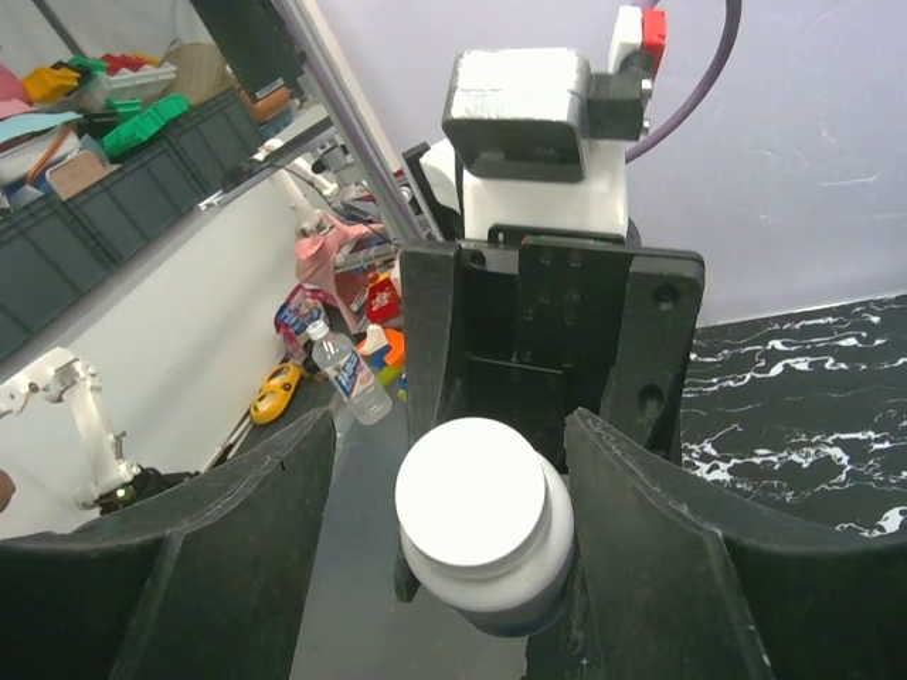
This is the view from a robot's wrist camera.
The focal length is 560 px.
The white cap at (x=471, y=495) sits 0.02 m from the gripper's fingertips.
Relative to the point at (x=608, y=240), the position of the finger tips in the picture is lower.
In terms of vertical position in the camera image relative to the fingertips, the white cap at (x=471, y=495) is further down.
